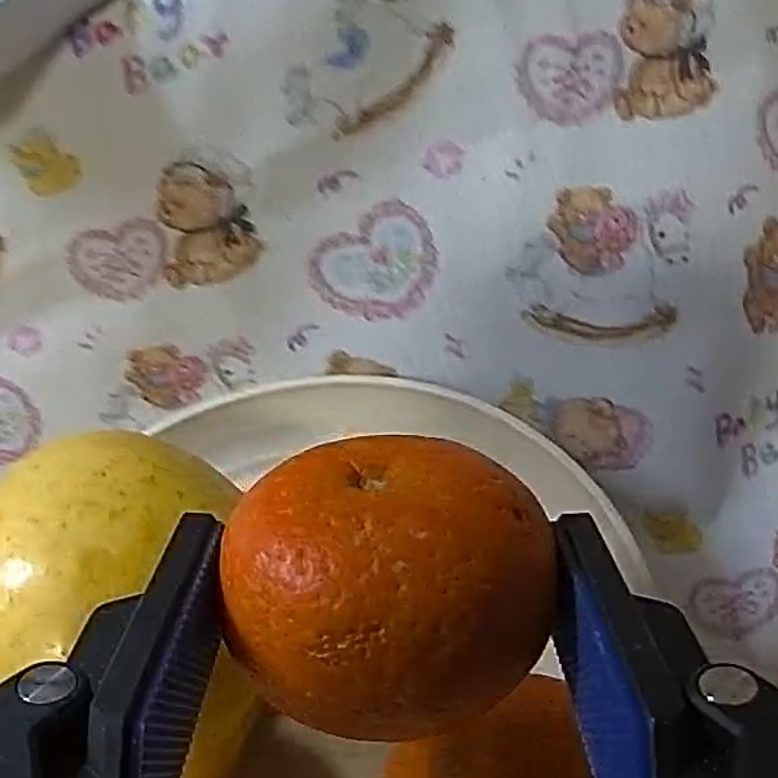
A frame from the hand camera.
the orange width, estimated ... 0.044 m.
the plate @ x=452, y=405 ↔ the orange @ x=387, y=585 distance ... 0.122 m.
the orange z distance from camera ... 0.090 m.
